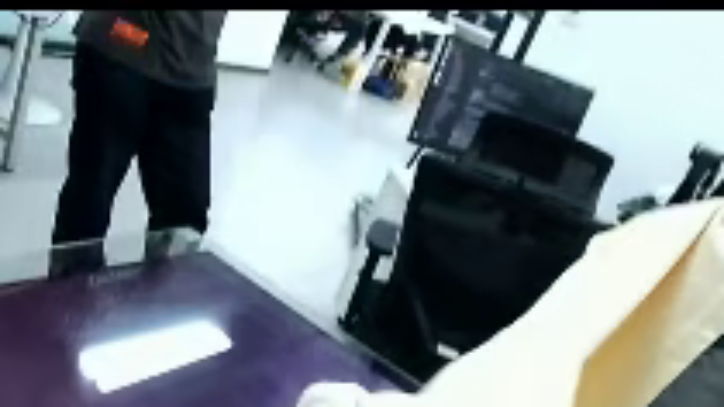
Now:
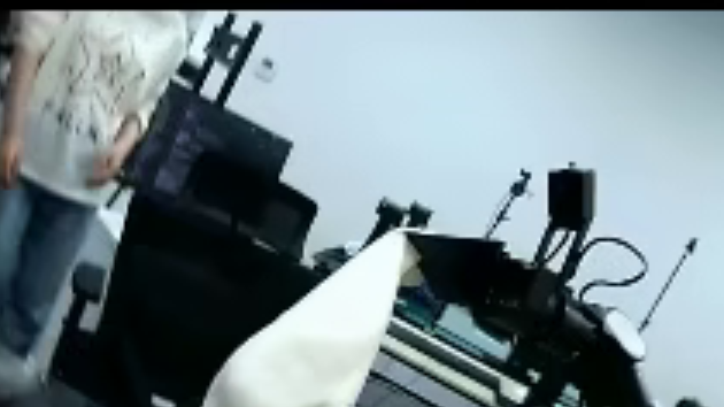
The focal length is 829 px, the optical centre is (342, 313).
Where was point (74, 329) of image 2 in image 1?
[368, 280]
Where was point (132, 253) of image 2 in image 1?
[420, 211]
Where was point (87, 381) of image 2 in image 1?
[380, 331]
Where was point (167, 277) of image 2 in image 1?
[455, 232]
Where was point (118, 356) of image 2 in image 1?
[409, 309]
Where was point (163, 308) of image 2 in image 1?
[452, 263]
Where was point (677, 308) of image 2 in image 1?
out of view
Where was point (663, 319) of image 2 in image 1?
out of view
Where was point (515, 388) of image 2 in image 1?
out of view
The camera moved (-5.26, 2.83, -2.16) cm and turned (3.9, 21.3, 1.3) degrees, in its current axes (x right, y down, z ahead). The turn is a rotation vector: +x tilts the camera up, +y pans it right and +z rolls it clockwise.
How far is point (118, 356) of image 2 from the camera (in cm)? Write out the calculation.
In image 1: (409, 309)
Lens distortion: small
With the camera's turn undone = (409, 309) rotated by (-3.9, -21.3, -1.3) degrees = (94, 369)
Disparity in x = 94 - 118 = -24 px
Pixels from centre = 94 - 342 = -248 px
Depth = (focal length * move right - pixels from centre * move ahead) / disparity = (829 * (-5.26) - (-248) * (-2.16)) / (-24) = (-4360.54 - 535.68) / (-24) = -4896.22 / (-24) = 204.0 cm
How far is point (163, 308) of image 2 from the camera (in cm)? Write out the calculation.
In image 1: (452, 263)
Lens distortion: small
With the camera's turn undone = (452, 263) rotated by (-3.9, -21.3, -1.3) degrees = (139, 321)
Disparity in x = 139 - 163 = -24 px
Pixels from centre = 139 - 342 = -203 px
Depth = (focal length * move right - pixels from centre * move ahead) / disparity = (829 * (-5.26) - (-203) * (-2.16)) / (-24) = (-4360.54 - 438.48) / (-24) = -4799.02 / (-24) = 200.0 cm
